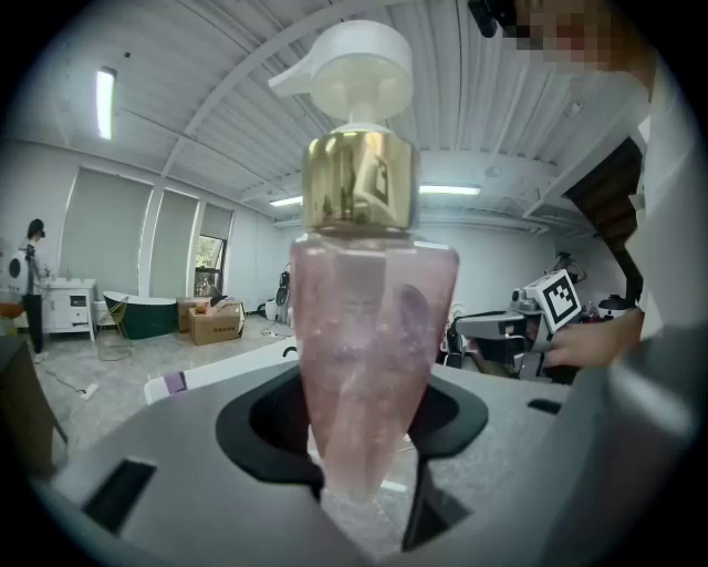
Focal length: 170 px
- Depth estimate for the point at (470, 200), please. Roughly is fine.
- around 263cm
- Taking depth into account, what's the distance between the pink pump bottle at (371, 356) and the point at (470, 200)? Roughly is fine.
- around 374cm
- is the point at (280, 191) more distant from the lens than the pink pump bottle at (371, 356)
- yes
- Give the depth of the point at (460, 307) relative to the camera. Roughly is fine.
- around 299cm
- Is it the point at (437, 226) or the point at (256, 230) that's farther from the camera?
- the point at (256, 230)
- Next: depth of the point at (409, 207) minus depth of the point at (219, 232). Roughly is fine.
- around -315cm
